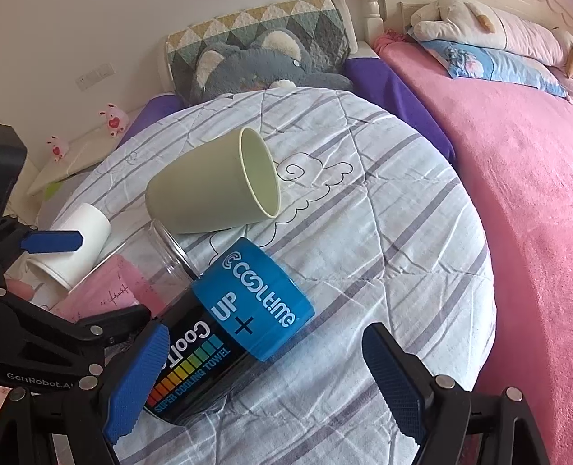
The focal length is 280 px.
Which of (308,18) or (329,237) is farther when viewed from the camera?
(308,18)

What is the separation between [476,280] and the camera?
173 millimetres

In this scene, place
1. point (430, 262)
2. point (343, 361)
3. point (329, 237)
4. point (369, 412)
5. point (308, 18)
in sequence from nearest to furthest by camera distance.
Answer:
point (369, 412) → point (343, 361) → point (430, 262) → point (329, 237) → point (308, 18)

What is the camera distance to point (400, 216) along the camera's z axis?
0.707ft

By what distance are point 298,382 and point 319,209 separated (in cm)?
14.0

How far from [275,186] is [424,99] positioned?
2.009ft

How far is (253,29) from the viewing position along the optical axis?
802mm

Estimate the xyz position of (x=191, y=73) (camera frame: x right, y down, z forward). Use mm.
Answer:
(-345, -612, 887)

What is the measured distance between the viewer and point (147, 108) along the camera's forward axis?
2.864ft

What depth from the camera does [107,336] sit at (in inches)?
4.66

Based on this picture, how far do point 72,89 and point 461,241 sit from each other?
173.0 cm

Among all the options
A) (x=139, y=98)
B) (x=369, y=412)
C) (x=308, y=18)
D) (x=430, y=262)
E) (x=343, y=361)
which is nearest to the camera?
(x=369, y=412)

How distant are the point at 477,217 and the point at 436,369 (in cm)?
14.3

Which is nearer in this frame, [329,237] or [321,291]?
[321,291]

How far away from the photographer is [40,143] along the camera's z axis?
1252mm

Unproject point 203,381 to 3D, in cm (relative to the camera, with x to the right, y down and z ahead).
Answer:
(-4.2, 7.6, 12.4)

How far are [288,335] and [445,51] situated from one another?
997 mm

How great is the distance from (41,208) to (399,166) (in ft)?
4.865

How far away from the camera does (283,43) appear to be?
75.8 centimetres

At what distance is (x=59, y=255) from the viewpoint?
0.199 metres

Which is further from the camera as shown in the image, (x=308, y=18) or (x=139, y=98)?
(x=139, y=98)

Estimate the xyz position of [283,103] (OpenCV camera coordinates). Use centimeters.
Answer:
(-0.2, -18.3, 36.5)

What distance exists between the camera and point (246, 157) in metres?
0.241
